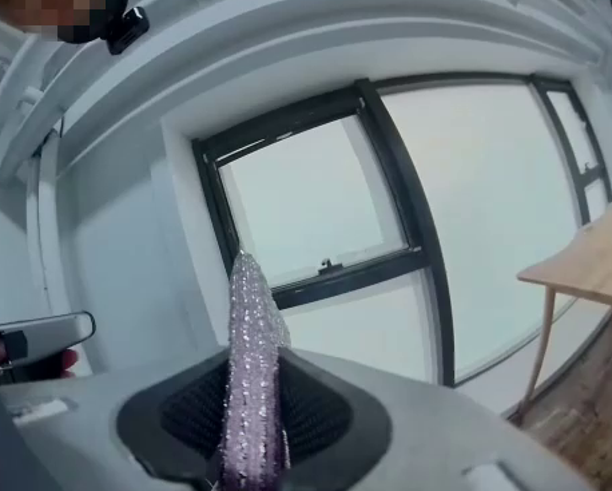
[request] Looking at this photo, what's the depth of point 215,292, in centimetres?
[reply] 70.8
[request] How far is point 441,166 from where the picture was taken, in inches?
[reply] 36.5
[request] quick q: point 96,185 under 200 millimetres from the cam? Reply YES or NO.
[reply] NO.
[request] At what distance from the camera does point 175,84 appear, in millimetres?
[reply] 598
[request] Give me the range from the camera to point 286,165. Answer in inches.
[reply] 37.3
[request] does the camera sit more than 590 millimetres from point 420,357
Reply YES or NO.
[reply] YES.
